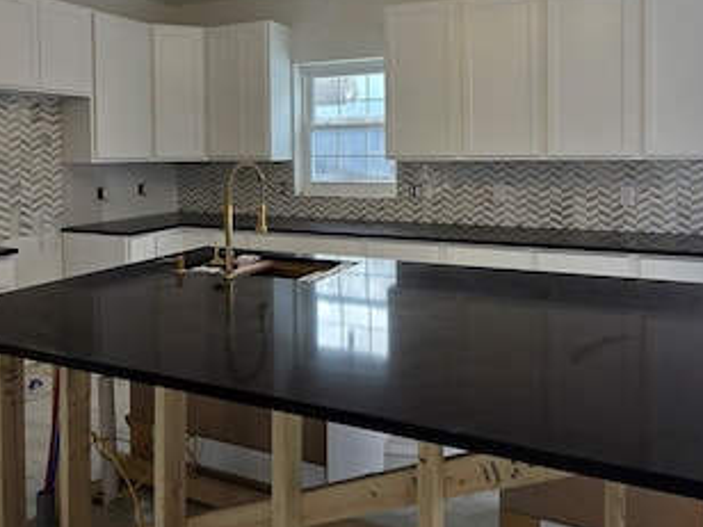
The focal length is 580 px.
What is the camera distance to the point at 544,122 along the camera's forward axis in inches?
128

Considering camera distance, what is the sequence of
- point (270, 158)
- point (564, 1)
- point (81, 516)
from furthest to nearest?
point (270, 158) → point (564, 1) → point (81, 516)

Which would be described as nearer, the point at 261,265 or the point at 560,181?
the point at 261,265

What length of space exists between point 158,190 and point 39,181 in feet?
3.45

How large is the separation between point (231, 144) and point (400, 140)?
1411mm

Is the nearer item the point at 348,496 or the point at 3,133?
the point at 348,496

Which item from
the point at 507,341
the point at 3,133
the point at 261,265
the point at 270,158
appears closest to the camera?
the point at 507,341

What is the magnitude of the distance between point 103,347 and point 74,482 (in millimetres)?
745

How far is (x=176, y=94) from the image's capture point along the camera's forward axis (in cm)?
428

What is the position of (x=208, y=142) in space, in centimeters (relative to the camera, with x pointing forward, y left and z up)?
(446, 109, 97)

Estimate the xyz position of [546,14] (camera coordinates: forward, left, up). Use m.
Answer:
(3.11, -1.13, 1.44)

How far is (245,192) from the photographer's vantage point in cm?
475

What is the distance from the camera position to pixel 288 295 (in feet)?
6.31

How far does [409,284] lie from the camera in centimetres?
206

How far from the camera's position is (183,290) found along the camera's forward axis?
2.03m

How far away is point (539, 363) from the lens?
1.30m

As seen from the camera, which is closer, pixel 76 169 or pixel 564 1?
pixel 564 1

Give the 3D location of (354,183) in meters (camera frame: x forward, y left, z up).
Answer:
(4.34, -0.04, 0.63)

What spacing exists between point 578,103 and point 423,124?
0.95 m

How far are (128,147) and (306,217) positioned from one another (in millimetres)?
1362

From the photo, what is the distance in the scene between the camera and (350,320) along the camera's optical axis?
1649 mm

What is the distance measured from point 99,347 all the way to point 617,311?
1383mm

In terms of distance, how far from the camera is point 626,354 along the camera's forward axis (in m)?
1.33
